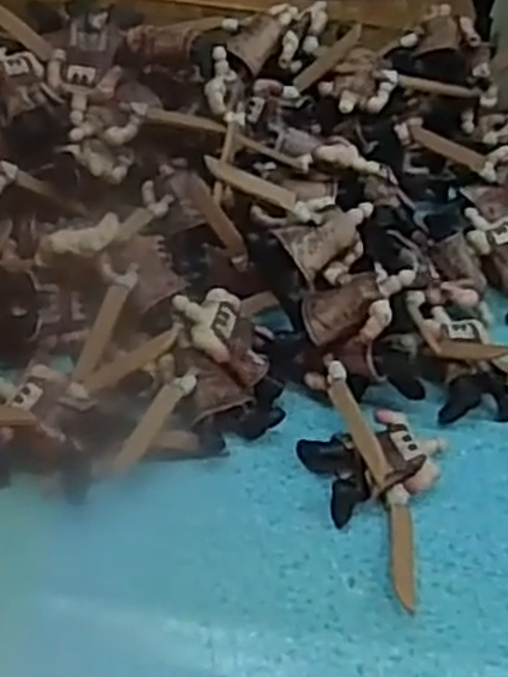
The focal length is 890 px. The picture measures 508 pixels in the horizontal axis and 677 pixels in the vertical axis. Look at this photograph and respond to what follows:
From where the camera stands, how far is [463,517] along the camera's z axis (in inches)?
15.16

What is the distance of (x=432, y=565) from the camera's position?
0.37 meters

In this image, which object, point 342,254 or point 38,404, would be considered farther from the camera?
point 342,254

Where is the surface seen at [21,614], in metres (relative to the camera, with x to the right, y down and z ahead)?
(-0.086, 0.100, 0.332)

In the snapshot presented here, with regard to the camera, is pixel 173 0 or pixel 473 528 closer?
pixel 473 528

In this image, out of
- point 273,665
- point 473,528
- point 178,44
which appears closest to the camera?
point 273,665

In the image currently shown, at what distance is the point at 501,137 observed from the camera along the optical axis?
49.4 cm

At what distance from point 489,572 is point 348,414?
0.08 metres

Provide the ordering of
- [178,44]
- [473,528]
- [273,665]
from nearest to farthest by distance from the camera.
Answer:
[273,665] → [473,528] → [178,44]

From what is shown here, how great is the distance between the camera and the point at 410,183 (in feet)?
1.61

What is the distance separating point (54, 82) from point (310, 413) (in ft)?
0.65

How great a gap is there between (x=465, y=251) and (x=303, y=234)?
90mm

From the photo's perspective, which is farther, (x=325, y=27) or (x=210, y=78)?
(x=325, y=27)

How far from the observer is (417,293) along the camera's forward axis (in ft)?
1.41

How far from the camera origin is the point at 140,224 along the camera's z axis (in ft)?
1.38

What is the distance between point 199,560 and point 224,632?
2.8 cm

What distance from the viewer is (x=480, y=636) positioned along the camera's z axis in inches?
14.00

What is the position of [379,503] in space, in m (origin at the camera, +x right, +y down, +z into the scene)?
(0.050, 0.066, 0.381)

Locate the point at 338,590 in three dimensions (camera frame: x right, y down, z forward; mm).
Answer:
(31, 95, 357)

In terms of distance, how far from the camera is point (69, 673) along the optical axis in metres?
0.32

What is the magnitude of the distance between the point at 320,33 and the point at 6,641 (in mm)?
338

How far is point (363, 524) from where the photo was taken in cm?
37.7

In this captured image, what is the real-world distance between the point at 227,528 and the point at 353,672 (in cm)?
6.9
